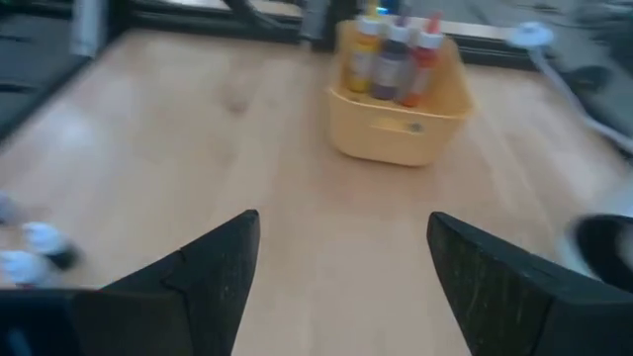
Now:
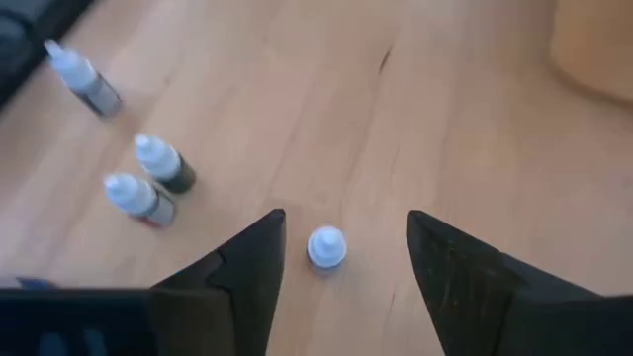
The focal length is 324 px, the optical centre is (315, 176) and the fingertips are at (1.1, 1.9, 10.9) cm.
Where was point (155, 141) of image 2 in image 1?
[46, 226]
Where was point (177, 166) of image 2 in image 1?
[65, 244]
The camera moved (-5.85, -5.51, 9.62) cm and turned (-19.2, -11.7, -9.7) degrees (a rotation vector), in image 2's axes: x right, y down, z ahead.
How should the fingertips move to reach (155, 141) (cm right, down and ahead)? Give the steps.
In image 1: (46, 226)
Lens distortion: small
Without the rotation = (46, 226) rotated by (19.2, 11.7, 9.7) degrees = (142, 81)
Parallax in y = 81 - 141 = -60 px
Pixels from centre = 81 - 176 = -95 px
Depth = (focal length * move down - pixels from centre * move ahead) / parallax = (324 * (-5.51) - (-95) * 9.62) / (-60) = (-1785.24 - (-913.9)) / (-60) = -871.34 / (-60) = 14.5 cm
Right of the camera = (x - centre x) * depth / focal length = (155 - 315) * 14.5 / 324 = -7.2 cm
Down from the camera = (y - centre y) * depth / focal length = (141 - 176) * 14.5 / 324 = -1.6 cm
From the fingertips = (right, down, depth) - fingertips = (-7.2, -1.6, 14.5) - (1.1, 1.9, 10.9) = (-8.3, -3.5, 3.6) cm
Would closing now pinch that exact spot? no
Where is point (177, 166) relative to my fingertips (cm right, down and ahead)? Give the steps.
In image 1: (65, 244)
Lens distortion: small
Without the rotation = (65, 244) rotated by (19.2, 11.7, 9.7) degrees = (158, 100)
Parallax in y = 100 - 166 = -66 px
Pixels from centre = 100 - 176 = -76 px
Depth = (focal length * move down - pixels from centre * move ahead) / parallax = (324 * (-5.51) - (-76) * 9.62) / (-66) = (-1785.24 - (-731.12)) / (-66) = -1054.12 / (-66) = 16.0 cm
Right of the camera = (x - centre x) * depth / focal length = (177 - 315) * 16.0 / 324 = -6.8 cm
Down from the camera = (y - centre y) * depth / focal length = (166 - 176) * 16.0 / 324 = -0.5 cm
From the fingertips = (right, down, depth) - fingertips = (-6.8, -0.5, 16.0) - (1.1, 1.9, 10.9) = (-7.9, -2.4, 5.1) cm
Would closing now pinch that exact spot? no
